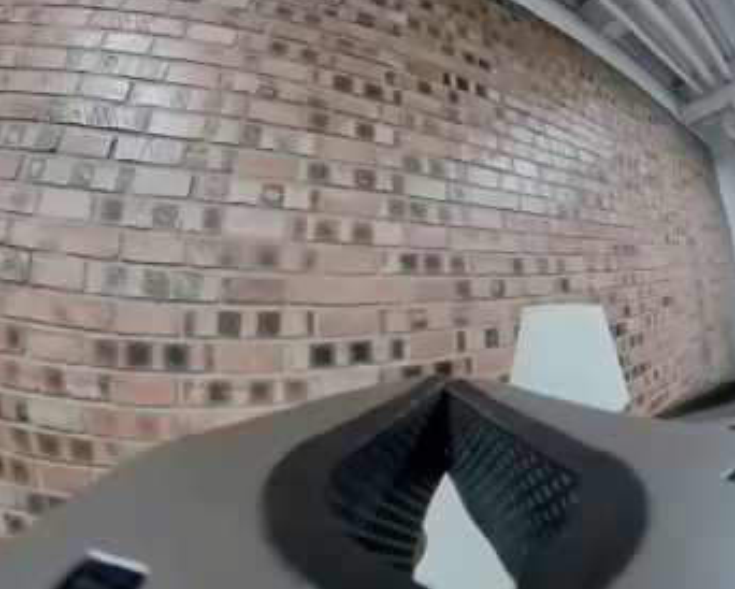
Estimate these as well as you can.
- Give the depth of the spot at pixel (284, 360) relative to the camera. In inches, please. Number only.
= 23.9
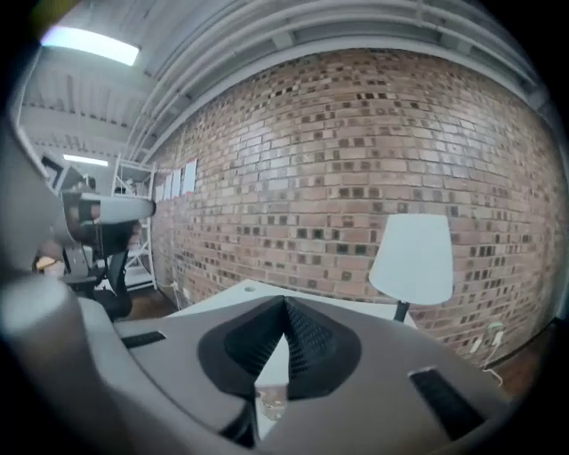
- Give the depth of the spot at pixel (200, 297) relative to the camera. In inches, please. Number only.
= 38.4
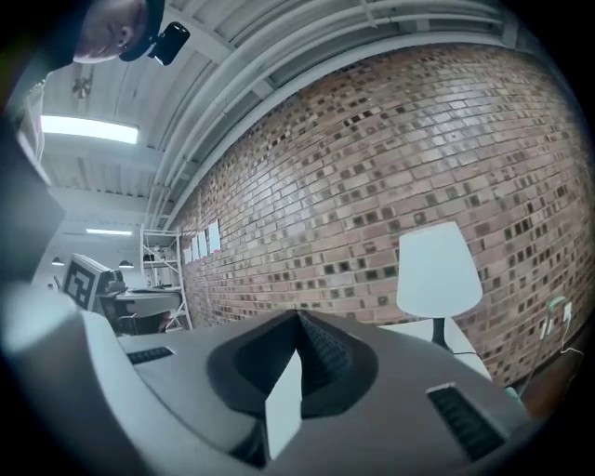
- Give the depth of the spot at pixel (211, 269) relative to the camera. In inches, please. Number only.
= 49.2
